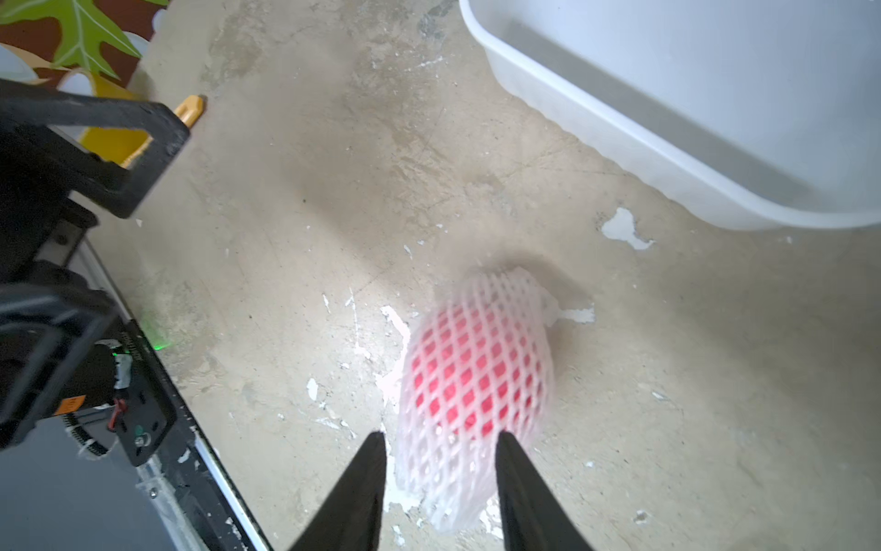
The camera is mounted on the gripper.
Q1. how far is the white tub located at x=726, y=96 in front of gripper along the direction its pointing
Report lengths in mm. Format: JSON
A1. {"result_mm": 155}

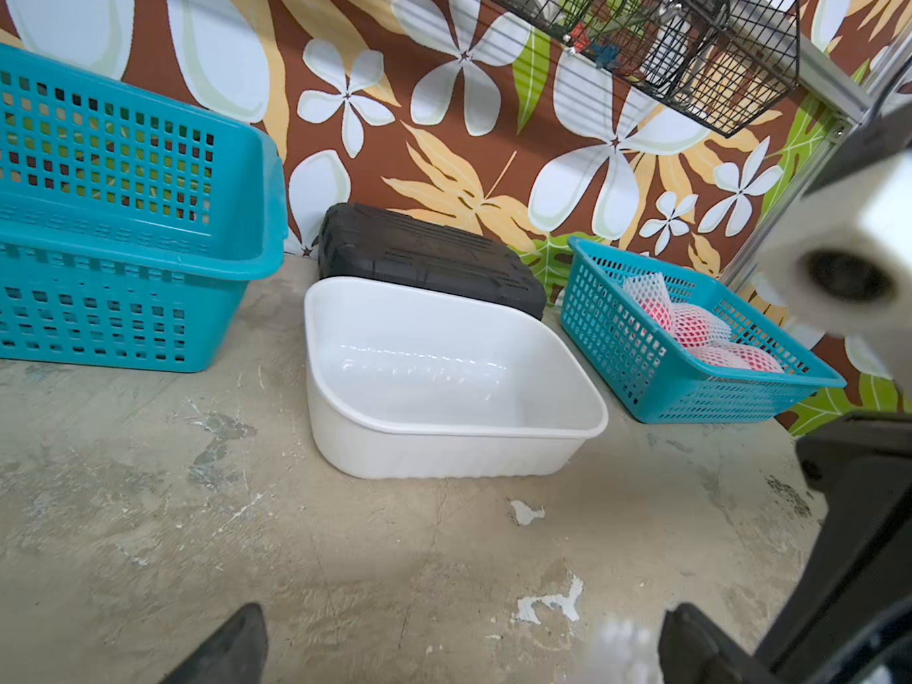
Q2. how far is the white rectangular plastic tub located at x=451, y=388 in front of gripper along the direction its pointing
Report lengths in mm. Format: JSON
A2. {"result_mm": 310}

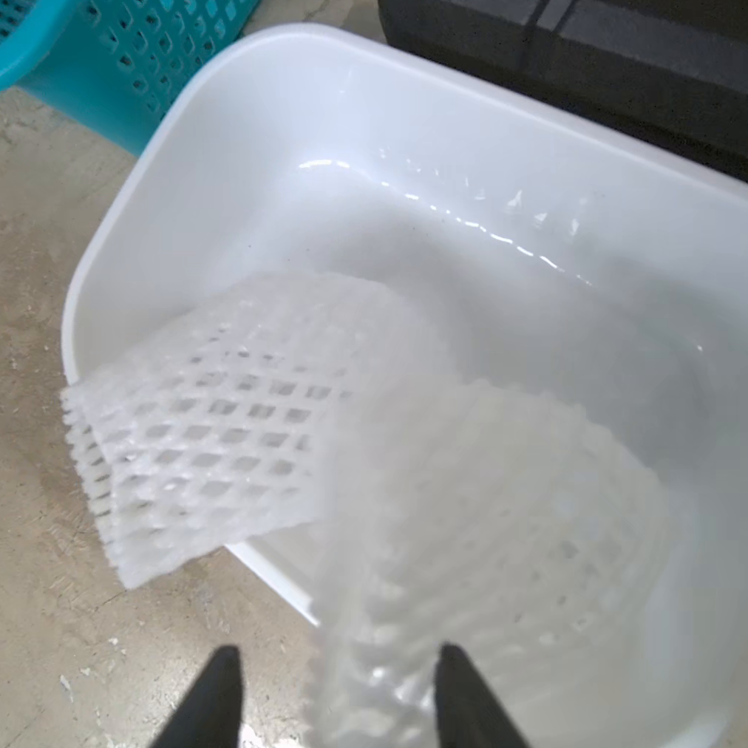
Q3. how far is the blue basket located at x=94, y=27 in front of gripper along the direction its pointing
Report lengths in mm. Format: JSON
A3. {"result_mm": 167}

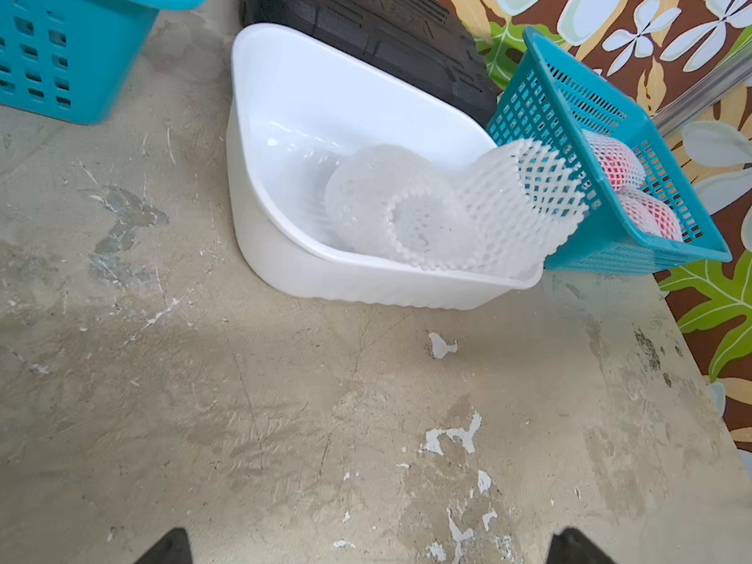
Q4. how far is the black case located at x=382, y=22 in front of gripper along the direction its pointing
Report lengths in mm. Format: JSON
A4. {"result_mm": 334}

